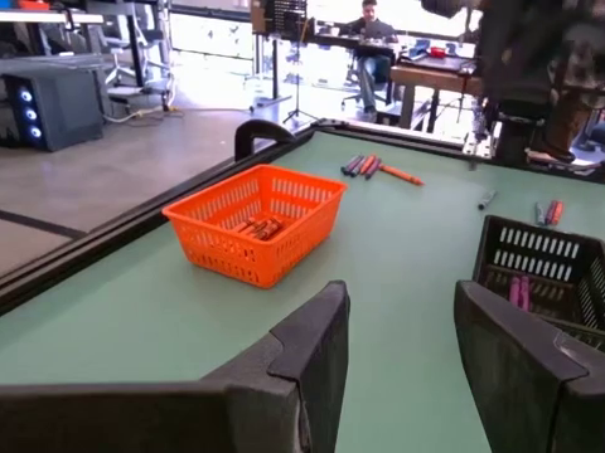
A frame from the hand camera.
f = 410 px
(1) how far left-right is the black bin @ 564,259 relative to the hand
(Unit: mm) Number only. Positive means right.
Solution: 188
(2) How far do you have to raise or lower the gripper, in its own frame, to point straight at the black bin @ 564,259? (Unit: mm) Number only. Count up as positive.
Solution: -111
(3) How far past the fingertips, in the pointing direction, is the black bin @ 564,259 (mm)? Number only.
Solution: 275
